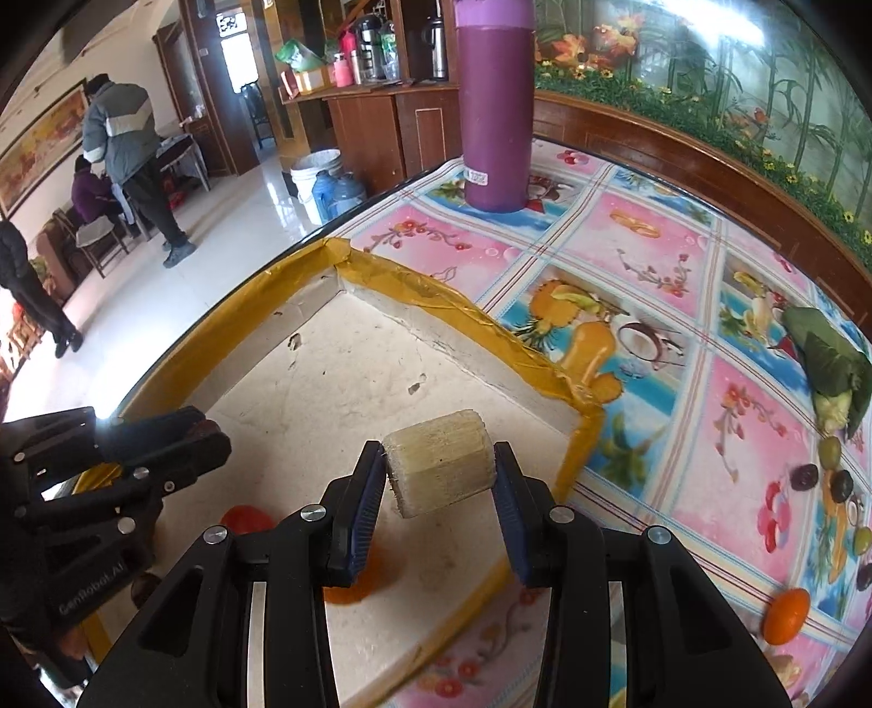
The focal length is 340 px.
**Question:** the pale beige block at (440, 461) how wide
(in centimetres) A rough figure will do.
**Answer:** I'd estimate 4 cm.

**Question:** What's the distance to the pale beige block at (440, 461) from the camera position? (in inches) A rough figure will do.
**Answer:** Around 4 in.

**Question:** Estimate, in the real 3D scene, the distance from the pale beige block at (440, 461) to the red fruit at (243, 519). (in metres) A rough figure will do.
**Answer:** The distance is about 0.10 m.

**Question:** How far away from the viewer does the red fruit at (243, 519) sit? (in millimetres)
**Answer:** The red fruit at (243, 519) sits about 120 mm away.

